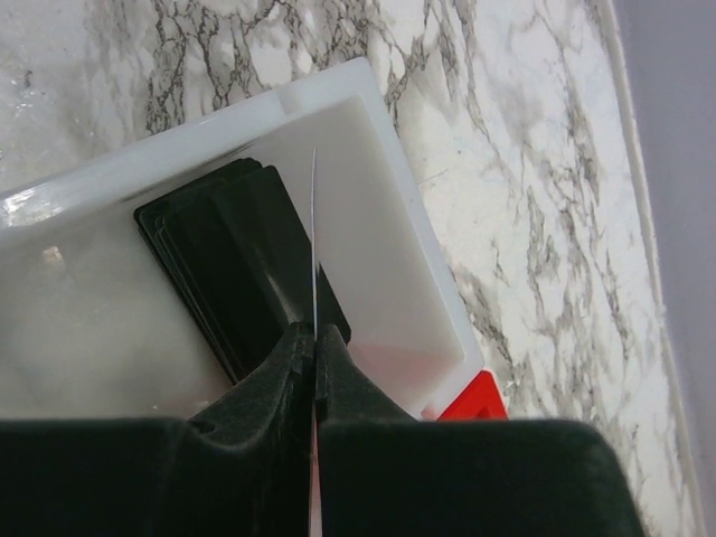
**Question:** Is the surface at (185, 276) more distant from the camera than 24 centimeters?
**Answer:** no

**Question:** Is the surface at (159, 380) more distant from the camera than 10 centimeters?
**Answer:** yes

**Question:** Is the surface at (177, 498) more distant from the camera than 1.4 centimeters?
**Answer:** yes

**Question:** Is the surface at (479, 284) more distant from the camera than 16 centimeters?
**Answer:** yes

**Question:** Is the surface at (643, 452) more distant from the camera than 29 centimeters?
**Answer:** yes

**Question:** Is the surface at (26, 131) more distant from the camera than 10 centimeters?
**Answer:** yes

